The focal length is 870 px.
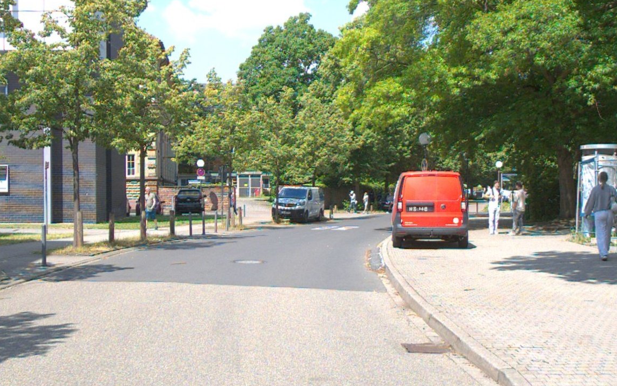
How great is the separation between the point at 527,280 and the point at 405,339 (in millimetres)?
4571

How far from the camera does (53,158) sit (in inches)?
1563

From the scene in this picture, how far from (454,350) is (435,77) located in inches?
900

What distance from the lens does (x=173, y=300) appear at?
12.0 m

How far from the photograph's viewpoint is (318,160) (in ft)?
167

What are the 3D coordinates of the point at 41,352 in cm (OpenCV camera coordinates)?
(-255, 145, 812)

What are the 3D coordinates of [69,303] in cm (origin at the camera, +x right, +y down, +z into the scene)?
(-333, 146, 1187)

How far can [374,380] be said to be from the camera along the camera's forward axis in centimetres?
712

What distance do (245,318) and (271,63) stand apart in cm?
6893

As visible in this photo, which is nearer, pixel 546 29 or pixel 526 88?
pixel 546 29

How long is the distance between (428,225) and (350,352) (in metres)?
12.5

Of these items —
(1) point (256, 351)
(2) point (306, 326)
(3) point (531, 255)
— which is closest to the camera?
(1) point (256, 351)

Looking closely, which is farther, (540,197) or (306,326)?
(540,197)

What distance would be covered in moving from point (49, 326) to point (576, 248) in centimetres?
1296

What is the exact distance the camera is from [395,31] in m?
33.0

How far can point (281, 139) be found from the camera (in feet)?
147

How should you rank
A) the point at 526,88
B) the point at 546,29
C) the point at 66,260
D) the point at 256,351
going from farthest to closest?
the point at 526,88
the point at 546,29
the point at 66,260
the point at 256,351

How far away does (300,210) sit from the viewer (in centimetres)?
4686

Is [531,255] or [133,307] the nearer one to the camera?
[133,307]

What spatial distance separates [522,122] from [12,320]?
30.3 metres

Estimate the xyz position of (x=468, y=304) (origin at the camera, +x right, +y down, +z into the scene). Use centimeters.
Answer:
(196, 130, 1079)

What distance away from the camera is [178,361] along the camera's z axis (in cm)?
782

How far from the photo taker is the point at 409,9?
1364 inches
